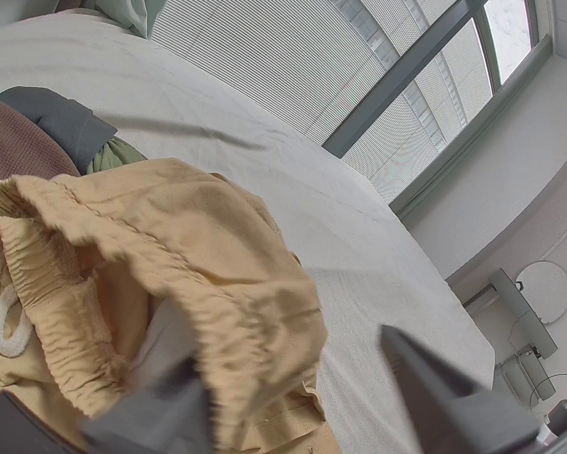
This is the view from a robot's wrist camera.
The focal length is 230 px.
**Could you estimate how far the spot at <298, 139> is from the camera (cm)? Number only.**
101.0

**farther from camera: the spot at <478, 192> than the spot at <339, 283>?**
yes

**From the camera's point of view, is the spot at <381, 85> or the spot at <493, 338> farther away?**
spot at <493, 338>

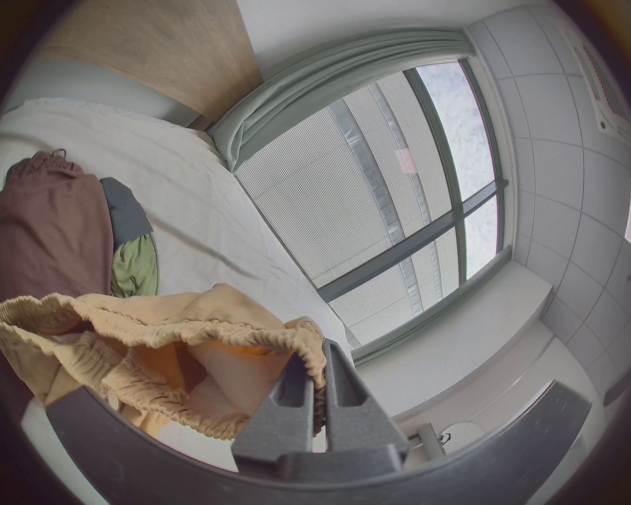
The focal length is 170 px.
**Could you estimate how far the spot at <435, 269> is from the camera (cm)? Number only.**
161.2

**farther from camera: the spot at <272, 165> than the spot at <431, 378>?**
no

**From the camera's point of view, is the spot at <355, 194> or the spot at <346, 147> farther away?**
spot at <355, 194>

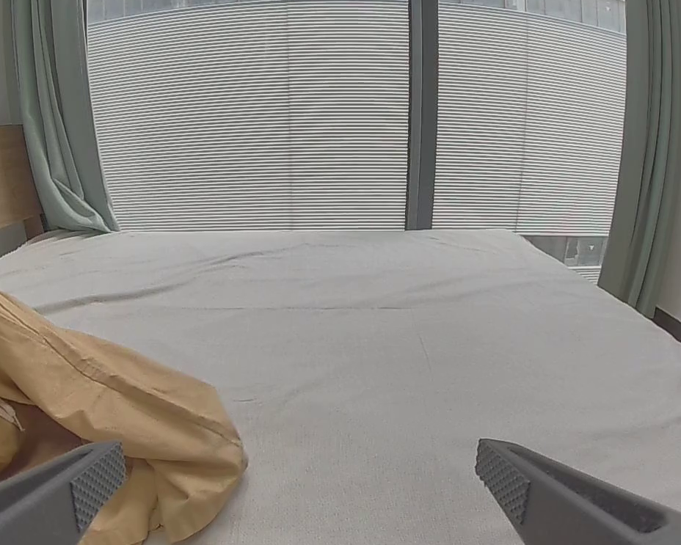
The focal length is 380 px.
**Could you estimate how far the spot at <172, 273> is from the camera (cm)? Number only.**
96.4

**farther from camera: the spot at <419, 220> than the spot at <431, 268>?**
yes

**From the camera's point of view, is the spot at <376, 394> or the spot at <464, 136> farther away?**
spot at <464, 136>

